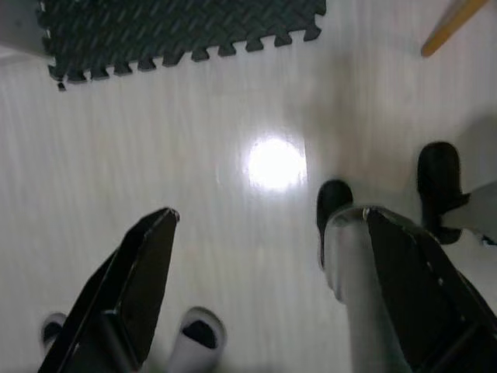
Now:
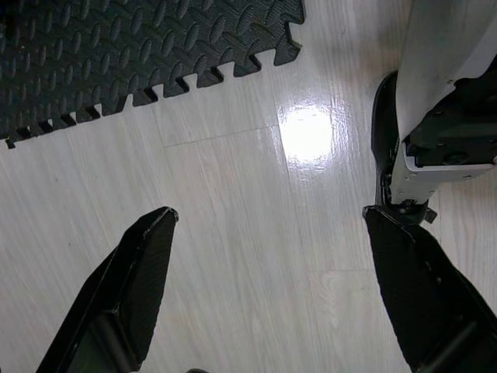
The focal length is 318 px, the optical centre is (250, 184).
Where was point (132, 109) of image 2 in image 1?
[187, 63]
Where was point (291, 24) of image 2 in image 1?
[316, 15]
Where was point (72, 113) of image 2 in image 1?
[133, 63]
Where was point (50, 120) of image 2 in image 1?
[110, 68]
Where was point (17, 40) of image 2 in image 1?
[100, 1]
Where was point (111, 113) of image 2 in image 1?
[170, 65]
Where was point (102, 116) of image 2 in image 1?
[158, 68]
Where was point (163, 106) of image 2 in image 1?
[212, 64]
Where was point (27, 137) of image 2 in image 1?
[82, 81]
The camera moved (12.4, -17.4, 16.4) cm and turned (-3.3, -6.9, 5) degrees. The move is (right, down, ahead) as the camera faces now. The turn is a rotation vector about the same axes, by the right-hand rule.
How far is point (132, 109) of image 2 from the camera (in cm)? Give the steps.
In image 1: (187, 63)
Lens distortion: small
Without the rotation = (187, 63) rotated by (3.3, 6.9, -5) degrees = (214, 48)
Disparity in x = 214 - 132 = 82 px
Pixels from centre = 214 - 250 = -36 px
Depth = (focal length * move right - pixels from centre * move ahead) / disparity = (318 * 12.4 - (-36) * 16.4) / 82 = (3943.2 - (-590.4)) / 82 = 4533.6 / 82 = 55.3 cm
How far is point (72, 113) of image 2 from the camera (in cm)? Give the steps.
In image 1: (133, 63)
Lens distortion: small
Without the rotation = (133, 63) rotated by (3.3, 6.9, -5) degrees = (162, 56)
Disparity in x = 162 - 72 = 90 px
Pixels from centre = 162 - 250 = -88 px
Depth = (focal length * move right - pixels from centre * move ahead) / disparity = (318 * 12.4 - (-88) * 16.4) / 90 = (3943.2 - (-1443.2)) / 90 = 5386.4 / 90 = 59.8 cm
